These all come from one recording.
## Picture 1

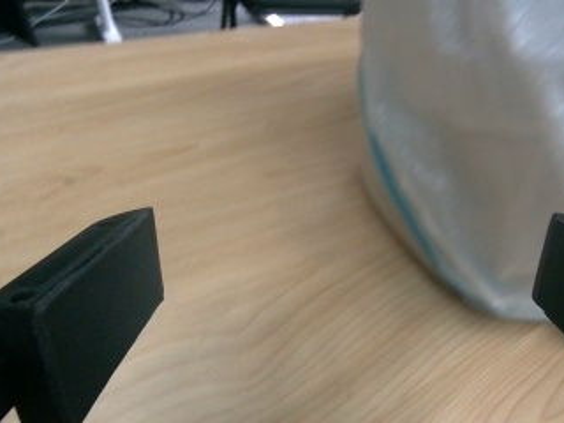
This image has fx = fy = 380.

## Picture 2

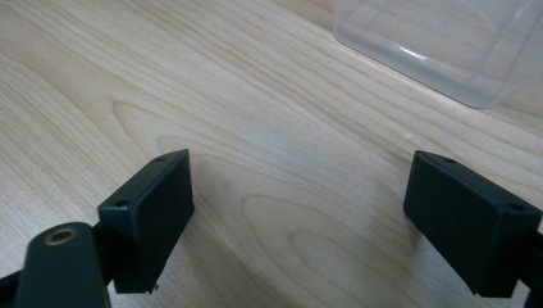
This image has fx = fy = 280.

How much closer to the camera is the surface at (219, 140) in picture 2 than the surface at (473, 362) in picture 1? 88 mm
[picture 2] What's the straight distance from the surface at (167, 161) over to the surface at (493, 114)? 137 mm
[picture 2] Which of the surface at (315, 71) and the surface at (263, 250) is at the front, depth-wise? The surface at (263, 250)
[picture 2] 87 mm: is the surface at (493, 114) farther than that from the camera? Yes
